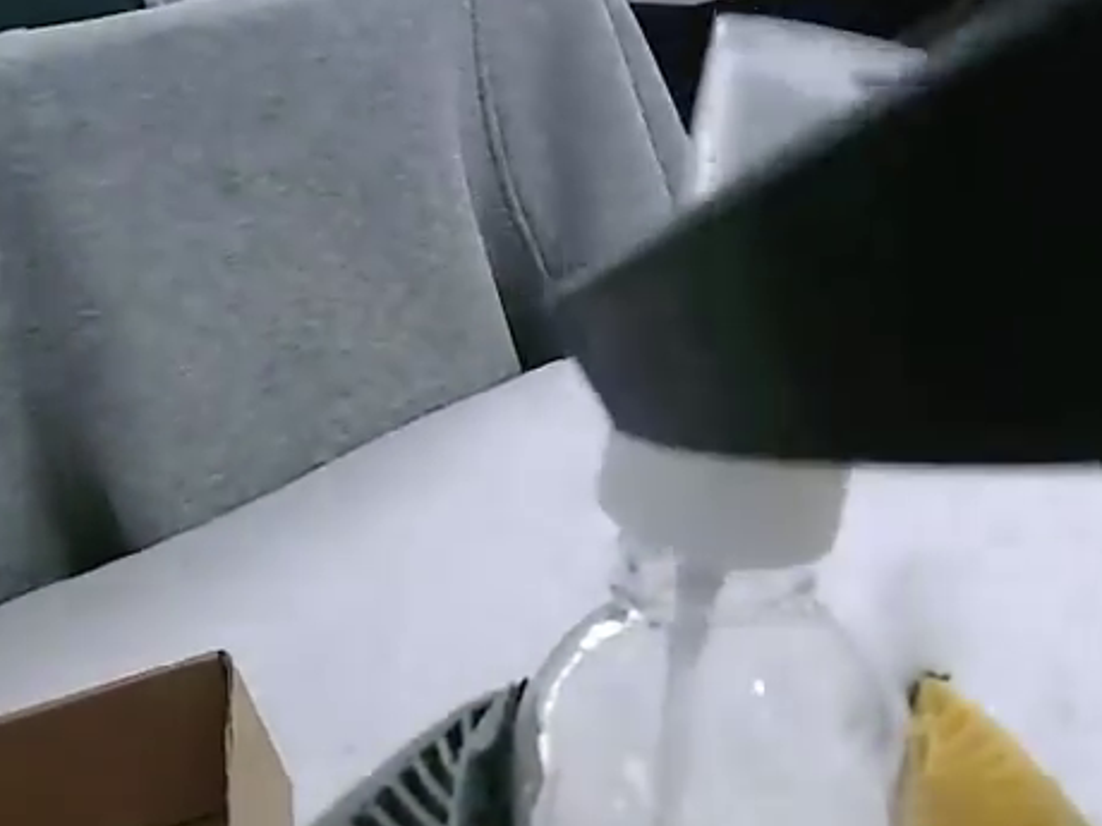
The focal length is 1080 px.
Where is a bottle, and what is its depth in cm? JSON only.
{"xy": [712, 736], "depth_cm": 10.5}
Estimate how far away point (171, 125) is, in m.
0.450
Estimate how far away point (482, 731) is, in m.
0.116
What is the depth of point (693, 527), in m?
0.104
